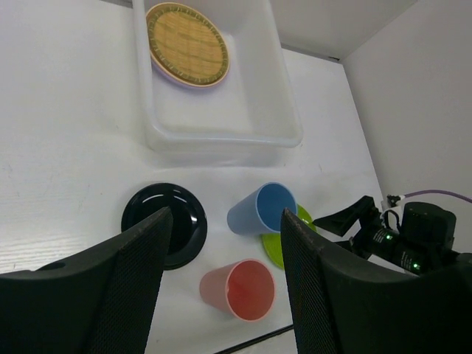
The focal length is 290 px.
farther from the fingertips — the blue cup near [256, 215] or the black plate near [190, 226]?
the black plate

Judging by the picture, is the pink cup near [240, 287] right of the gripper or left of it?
right

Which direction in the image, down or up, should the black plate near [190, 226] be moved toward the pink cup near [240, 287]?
down

